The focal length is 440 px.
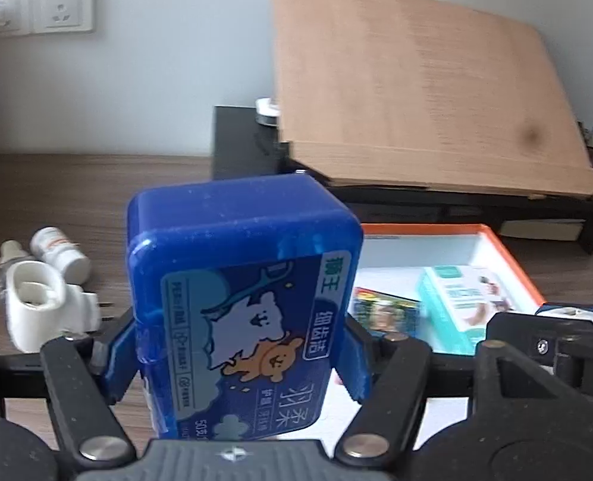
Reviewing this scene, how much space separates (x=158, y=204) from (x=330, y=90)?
33.9 cm

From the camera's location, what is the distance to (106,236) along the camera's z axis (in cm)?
39.3

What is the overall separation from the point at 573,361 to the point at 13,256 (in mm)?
372

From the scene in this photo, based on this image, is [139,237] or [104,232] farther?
[104,232]

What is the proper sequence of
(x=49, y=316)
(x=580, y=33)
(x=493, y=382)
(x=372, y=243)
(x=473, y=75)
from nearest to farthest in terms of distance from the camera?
1. (x=493, y=382)
2. (x=49, y=316)
3. (x=372, y=243)
4. (x=473, y=75)
5. (x=580, y=33)

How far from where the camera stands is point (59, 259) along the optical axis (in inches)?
12.40

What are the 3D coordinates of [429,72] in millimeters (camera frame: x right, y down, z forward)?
(146, -174, 433)

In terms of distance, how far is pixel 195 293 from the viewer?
0.094 m

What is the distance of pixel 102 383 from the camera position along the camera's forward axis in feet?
0.295

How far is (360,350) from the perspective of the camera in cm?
11.0

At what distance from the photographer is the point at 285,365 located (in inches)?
4.59

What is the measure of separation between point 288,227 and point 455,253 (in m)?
0.350

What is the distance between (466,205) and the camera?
397 mm

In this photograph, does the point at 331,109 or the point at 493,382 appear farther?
the point at 331,109

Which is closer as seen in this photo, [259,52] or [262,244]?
[262,244]

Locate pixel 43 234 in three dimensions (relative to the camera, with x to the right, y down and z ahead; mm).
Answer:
(-212, -3, 330)

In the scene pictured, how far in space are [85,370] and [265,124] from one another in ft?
1.340

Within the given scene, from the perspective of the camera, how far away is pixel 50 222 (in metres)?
0.395

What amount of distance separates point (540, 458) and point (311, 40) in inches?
17.04

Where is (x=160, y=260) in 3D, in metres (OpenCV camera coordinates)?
(-0.027, 0.004, 0.087)

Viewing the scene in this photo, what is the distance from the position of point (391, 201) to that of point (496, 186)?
106 millimetres

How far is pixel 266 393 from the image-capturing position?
11.9 centimetres

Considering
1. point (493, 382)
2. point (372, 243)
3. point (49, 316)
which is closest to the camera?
point (493, 382)
